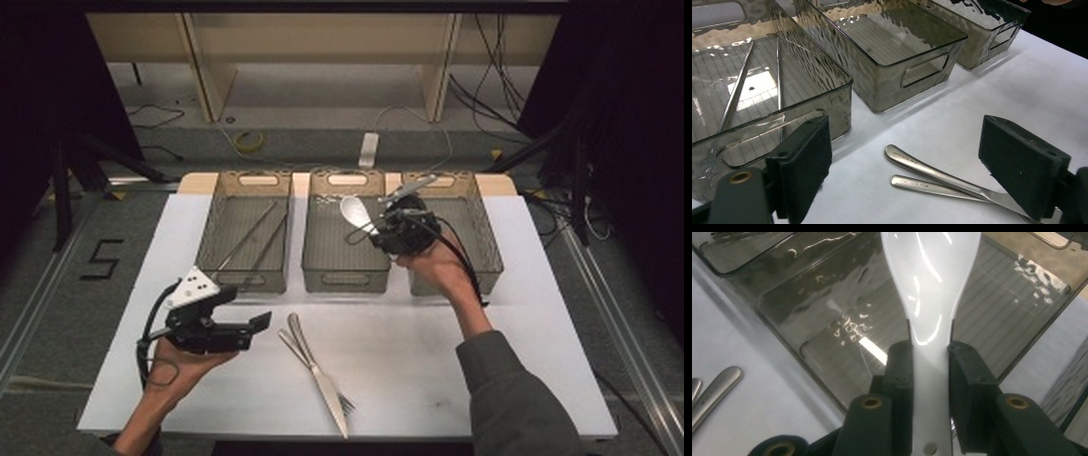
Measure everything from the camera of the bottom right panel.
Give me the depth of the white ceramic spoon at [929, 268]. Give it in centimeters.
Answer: I'd estimate 8.9 cm.
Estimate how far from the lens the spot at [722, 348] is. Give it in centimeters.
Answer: Maybe 25.3 cm.
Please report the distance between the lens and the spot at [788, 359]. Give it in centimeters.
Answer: I'd say 24.5 cm.
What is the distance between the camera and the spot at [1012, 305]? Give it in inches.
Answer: Roughly 10.2 in from the viewpoint.
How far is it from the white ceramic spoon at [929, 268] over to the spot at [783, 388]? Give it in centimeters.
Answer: roughly 19.1 cm
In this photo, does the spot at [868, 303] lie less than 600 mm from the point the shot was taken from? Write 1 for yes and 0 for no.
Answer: 1
